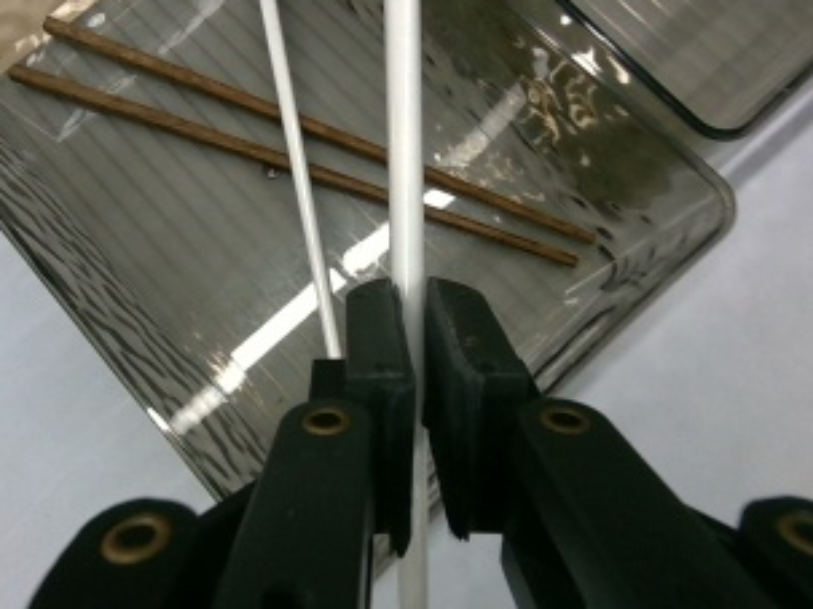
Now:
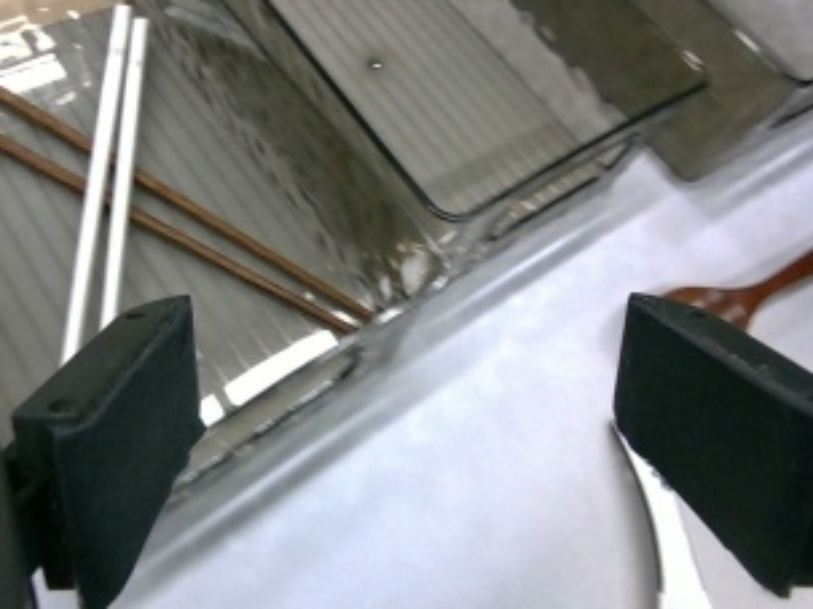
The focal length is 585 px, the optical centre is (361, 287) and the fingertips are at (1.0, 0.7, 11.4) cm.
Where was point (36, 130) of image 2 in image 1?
[182, 92]
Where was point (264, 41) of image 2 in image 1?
out of view
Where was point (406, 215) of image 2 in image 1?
[657, 132]
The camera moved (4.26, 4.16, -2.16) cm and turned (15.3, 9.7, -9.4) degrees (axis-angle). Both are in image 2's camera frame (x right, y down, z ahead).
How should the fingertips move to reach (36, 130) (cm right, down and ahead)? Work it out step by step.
Same point in image 1: (182, 92)
Lens distortion: small
Without the rotation = (182, 92) rotated by (-15.3, -9.7, 9.4) degrees = (104, 213)
Parallax in y = 213 - 130 = 83 px
Pixels from centre = 213 - 287 = -74 px
Depth = (focal length · move down - pixels from centre · move ahead) / parallax = (585 · 4.16 - (-74) · (-2.16)) / 83 = (2433.6 - 159.84) / 83 = 2273.76 / 83 = 27.4 cm
Right of the camera ≈ -15.5 cm
Down from the camera ≈ -7.4 cm
Offset = (right, down, depth) - fingertips = (-15.5, -7.4, 27.4) - (1.0, 0.7, 11.4) = (-16.5, -8.1, 16.0) cm
Between the fingers? no
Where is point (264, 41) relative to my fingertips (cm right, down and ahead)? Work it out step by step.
Same point in image 1: out of view, so can't triangulate
Depth by eye ≈ 24.0 cm
Right of the camera = (x - centre x) · depth / focal length = (264 - 361) · 24.0 / 585 = -4.0 cm
Down from the camera = (y - centre y) · depth / focal length = (41 - 287) · 24.0 / 585 = -10.1 cm
Offset = (right, down, depth) - fingertips = (-4.0, -10.1, 24.0) - (1.0, 0.7, 11.4) = (-5.0, -10.8, 12.6) cm
Between the fingers? no
